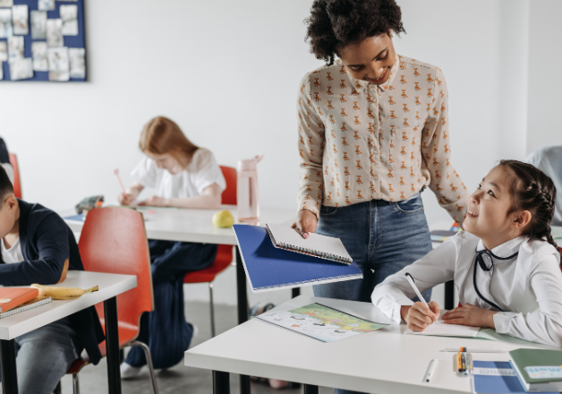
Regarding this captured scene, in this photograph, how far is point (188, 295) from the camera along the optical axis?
4.47m

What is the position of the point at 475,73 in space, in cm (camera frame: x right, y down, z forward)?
(101, -64, 342)

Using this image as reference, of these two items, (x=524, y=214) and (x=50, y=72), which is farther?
(x=50, y=72)

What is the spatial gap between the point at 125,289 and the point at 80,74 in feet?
9.33

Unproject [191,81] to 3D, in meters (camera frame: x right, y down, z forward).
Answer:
(-0.56, -0.72, 4.17)

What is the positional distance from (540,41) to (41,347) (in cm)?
261

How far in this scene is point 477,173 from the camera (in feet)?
11.5

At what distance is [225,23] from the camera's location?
4026 mm

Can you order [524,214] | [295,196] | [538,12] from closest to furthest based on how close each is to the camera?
[524,214] < [538,12] < [295,196]

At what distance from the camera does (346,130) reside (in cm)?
173

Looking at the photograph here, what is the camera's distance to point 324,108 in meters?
1.74

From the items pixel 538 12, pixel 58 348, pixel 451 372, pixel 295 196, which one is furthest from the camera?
pixel 295 196

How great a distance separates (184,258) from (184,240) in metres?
0.49

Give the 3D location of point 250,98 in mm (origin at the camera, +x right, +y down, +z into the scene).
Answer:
(-188, -595, 4017)

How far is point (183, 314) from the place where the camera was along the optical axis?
310 cm

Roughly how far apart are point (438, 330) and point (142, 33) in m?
3.36

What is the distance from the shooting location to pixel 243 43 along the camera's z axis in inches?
157

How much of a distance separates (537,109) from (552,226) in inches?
32.6

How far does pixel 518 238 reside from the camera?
60.0 inches

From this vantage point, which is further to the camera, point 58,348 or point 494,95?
point 494,95

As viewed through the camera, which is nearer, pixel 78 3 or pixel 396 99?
pixel 396 99

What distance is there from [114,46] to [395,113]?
3086 mm

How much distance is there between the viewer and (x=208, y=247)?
3131 mm
